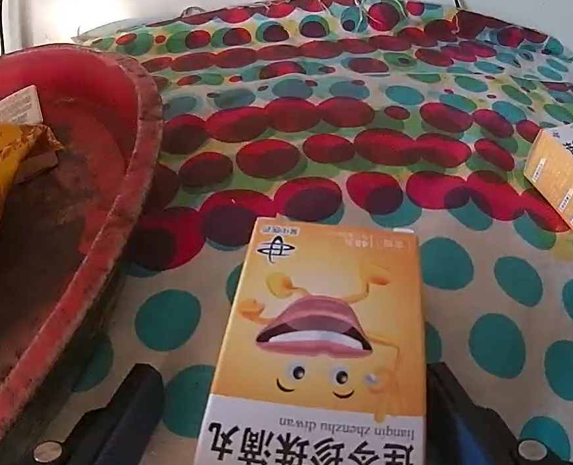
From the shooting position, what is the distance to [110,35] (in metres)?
0.289

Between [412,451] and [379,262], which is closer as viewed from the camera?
[412,451]

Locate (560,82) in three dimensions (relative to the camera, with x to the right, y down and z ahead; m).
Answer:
(0.227, -0.129, 0.265)

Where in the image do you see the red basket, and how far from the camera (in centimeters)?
(137, 170), 12.8 centimeters

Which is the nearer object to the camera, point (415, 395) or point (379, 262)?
point (415, 395)

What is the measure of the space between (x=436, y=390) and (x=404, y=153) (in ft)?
0.419

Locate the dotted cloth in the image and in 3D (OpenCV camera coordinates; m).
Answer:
[527, 329], at (0.088, 0.034, 0.127)

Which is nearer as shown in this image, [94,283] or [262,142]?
[94,283]

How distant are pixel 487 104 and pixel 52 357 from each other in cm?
25.9

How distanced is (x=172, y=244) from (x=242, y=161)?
5.6 cm

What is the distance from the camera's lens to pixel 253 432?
8.0 centimetres

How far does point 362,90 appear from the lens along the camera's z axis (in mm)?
232

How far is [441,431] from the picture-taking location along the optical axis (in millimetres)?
88

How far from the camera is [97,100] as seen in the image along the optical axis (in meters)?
0.220

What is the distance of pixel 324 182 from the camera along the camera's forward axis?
0.176 m

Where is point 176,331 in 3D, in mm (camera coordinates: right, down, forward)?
(-36, 33, 129)

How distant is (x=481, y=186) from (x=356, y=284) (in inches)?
4.25

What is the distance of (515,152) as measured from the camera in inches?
7.69

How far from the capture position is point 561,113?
23.1 cm
